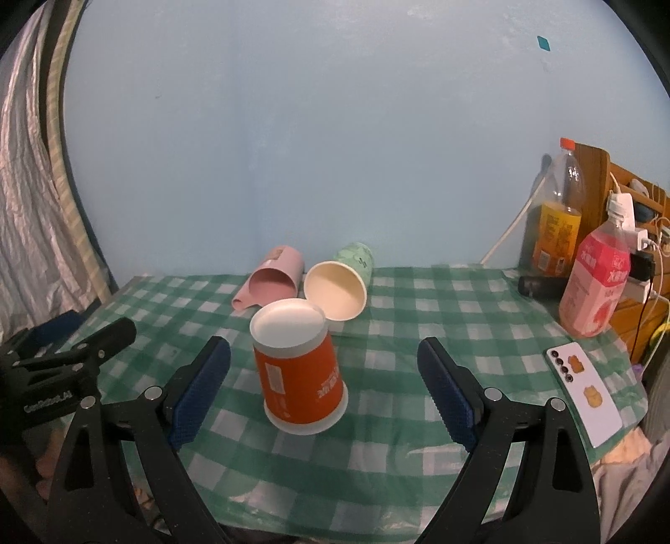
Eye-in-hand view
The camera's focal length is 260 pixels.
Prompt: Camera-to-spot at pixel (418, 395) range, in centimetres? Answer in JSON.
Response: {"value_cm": 23.0}

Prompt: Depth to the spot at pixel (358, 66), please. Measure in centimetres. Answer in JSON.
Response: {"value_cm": 29.4}

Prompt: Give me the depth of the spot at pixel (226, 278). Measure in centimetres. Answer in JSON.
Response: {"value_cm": 48.3}

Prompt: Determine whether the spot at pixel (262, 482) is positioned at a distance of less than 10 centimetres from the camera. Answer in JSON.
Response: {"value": false}

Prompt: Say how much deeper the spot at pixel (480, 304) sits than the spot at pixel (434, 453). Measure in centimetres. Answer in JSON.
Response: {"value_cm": 17.2}

